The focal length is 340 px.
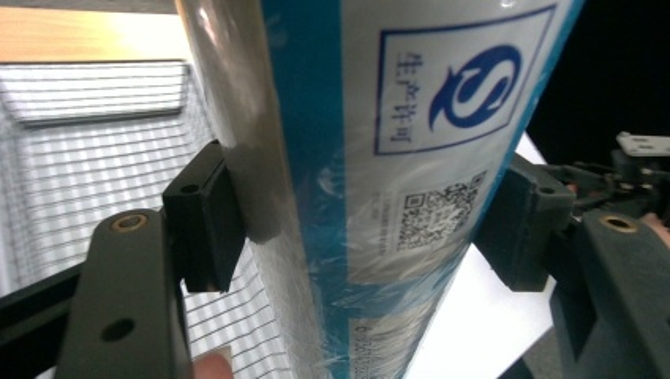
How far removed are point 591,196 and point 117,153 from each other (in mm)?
552

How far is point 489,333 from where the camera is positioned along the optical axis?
0.435 metres

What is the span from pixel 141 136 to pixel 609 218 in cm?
39.7

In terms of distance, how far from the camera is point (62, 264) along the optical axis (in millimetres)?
280

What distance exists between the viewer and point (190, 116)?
0.369m

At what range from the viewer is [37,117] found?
32.4cm

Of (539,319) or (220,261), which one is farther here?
(539,319)

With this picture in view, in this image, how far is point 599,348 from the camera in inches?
2.41

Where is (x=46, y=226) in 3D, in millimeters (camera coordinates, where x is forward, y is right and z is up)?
(291, -247, -32)

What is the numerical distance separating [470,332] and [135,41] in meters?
0.568

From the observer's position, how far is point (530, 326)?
471 mm

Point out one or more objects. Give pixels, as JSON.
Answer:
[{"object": "tube", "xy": [372, 182]}]

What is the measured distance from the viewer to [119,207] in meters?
0.318

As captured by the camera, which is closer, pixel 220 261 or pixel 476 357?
pixel 220 261

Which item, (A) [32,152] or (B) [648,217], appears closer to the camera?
(A) [32,152]

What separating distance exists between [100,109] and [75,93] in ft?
0.080

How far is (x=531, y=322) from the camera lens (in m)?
0.475

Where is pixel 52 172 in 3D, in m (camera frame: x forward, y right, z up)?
(0.312, -0.259, 0.016)
